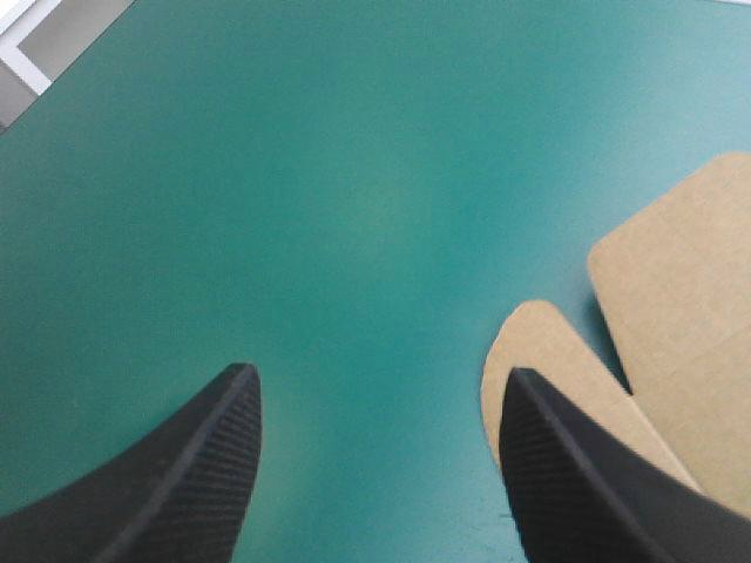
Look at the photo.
**Is the bare teal-green table cover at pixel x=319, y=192 positioned less than 75 centimeters from the arm's fingertips?**
yes

